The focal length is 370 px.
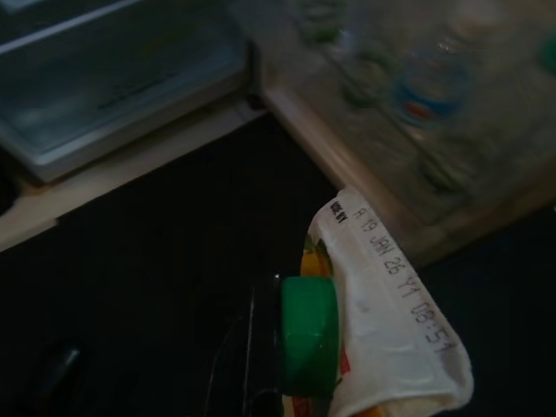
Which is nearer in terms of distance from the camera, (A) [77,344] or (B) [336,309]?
(B) [336,309]

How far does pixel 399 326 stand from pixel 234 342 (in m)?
0.04

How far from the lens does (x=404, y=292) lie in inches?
3.05

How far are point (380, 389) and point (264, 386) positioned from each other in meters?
0.02

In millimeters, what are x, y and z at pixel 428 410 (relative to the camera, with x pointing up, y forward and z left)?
(-35, 65, -26)

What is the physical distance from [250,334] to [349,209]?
0.04m

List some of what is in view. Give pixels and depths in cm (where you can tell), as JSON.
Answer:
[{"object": "dark mat", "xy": [146, 295]}, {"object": "green cap", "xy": [306, 335], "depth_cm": 8.1}, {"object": "juice carton", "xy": [384, 332], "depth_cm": 7.3}]

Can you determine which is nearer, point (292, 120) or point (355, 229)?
point (355, 229)

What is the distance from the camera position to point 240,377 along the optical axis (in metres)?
0.07

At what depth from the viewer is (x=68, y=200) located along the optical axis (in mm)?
735

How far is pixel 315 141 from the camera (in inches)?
28.09

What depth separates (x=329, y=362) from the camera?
81 mm

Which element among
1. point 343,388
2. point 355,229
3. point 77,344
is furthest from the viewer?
point 77,344

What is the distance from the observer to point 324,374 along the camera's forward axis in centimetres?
8.1

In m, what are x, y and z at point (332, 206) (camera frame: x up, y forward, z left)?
(0.001, 0.108, -0.016)

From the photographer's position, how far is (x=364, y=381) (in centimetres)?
6.9

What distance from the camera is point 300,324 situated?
3.25 inches

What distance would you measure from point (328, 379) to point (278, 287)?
0.078ft
